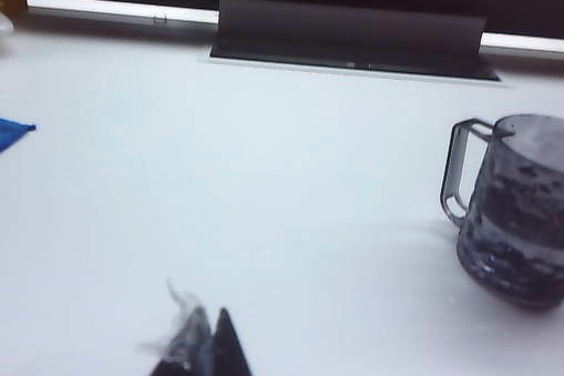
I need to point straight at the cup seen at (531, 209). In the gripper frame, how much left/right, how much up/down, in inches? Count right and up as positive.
[+6.4, -3.9]

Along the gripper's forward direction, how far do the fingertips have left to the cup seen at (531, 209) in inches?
6.5

